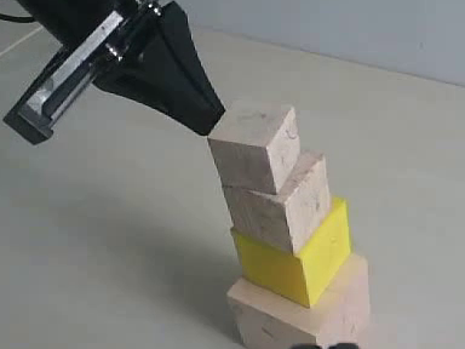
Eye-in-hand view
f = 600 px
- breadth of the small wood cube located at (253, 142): 5.4 centimeters
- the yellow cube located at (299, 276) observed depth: 41.1 centimeters
